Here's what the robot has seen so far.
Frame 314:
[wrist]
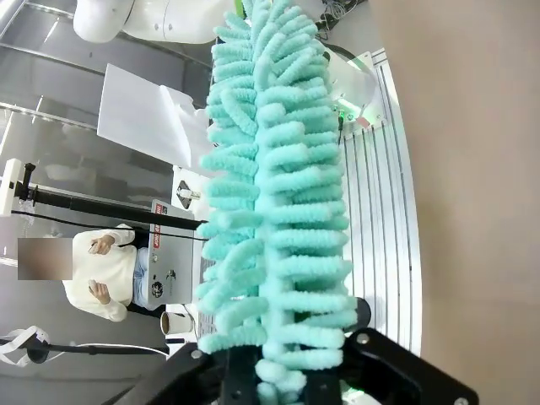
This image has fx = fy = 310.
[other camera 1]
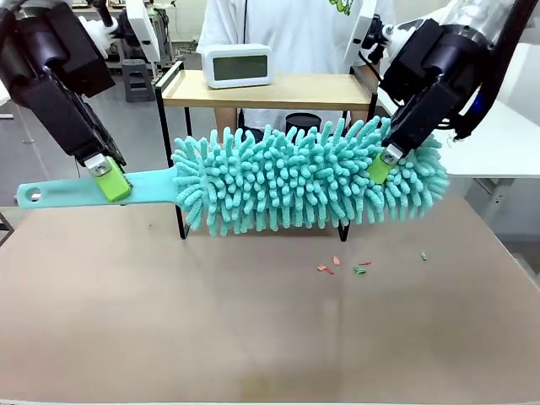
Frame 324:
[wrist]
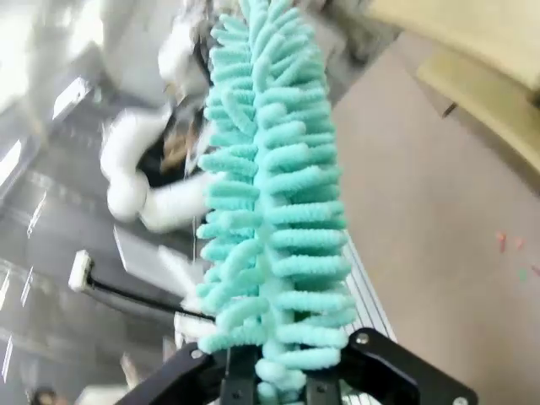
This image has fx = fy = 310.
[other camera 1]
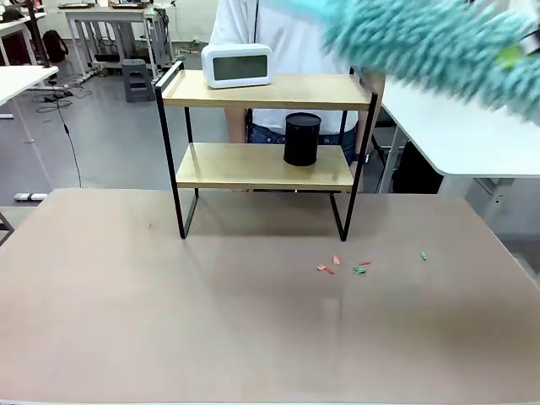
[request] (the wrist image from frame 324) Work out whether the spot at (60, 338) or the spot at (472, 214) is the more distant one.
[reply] The spot at (60, 338)
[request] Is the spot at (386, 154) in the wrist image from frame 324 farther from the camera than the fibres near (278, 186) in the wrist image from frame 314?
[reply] Yes
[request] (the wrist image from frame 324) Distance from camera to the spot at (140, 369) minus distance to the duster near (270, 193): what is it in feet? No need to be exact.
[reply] 7 ft
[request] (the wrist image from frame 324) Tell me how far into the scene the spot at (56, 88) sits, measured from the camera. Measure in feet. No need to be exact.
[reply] 10 ft
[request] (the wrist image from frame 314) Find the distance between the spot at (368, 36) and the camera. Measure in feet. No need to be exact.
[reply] 5 ft
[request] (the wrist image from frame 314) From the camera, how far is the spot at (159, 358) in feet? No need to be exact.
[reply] 7 ft
